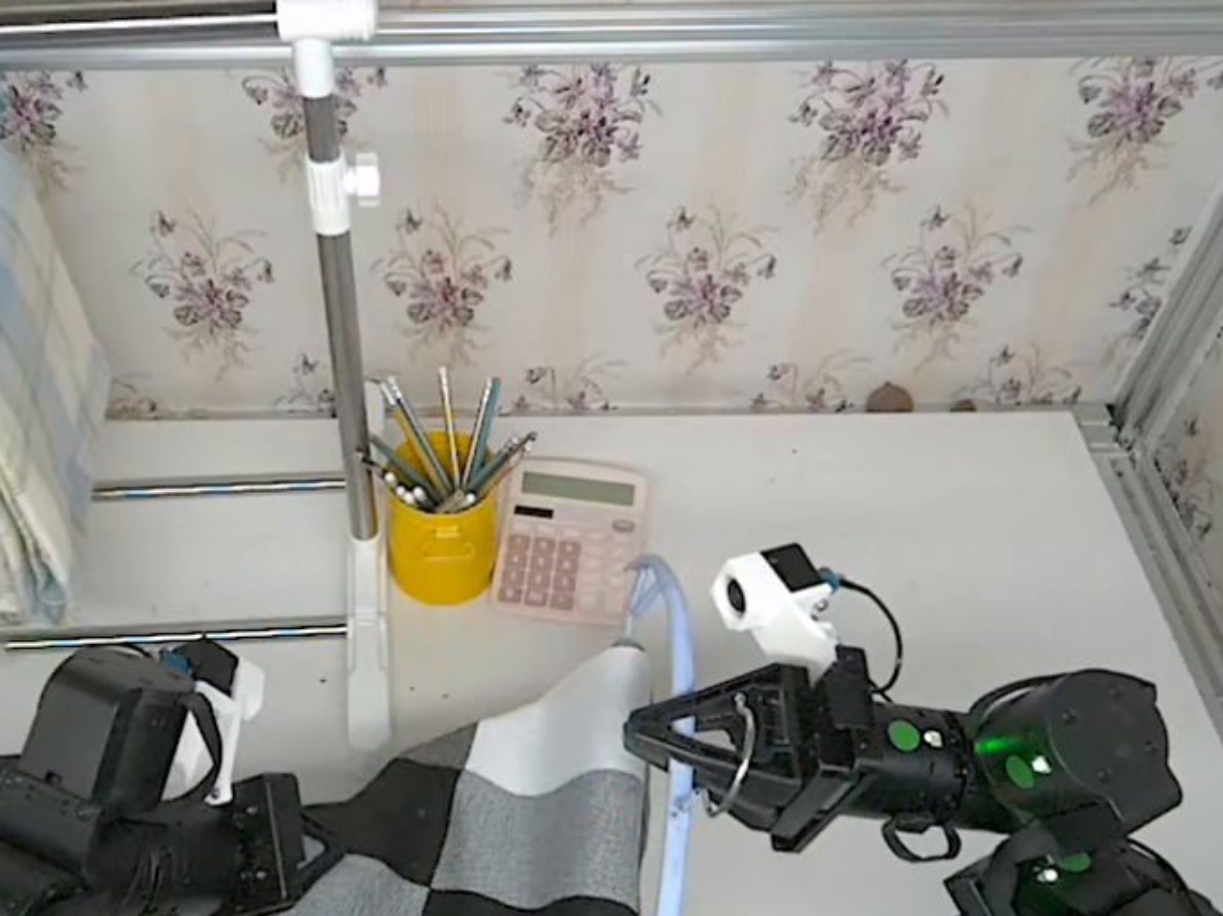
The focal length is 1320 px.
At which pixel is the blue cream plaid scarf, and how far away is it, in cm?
(18, 401), 84.9 cm
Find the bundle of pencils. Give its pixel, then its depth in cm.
(444, 462), 106.9 cm
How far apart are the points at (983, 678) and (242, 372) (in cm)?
80.6
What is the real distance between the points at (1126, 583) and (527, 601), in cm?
51.5
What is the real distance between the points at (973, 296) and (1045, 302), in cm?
6.9
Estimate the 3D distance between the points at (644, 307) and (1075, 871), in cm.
69.1
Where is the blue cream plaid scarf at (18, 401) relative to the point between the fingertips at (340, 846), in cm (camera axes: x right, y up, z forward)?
-21.7, 26.3, 10.2
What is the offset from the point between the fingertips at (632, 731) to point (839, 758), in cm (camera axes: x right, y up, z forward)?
8.7, -0.6, -3.9
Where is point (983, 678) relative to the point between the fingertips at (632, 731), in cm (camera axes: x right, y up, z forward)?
15.8, 2.7, -2.0
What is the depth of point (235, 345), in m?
1.216
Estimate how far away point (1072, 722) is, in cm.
55.6
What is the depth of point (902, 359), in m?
1.239
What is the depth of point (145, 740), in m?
0.578
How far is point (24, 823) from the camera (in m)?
0.564
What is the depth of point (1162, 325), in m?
1.198
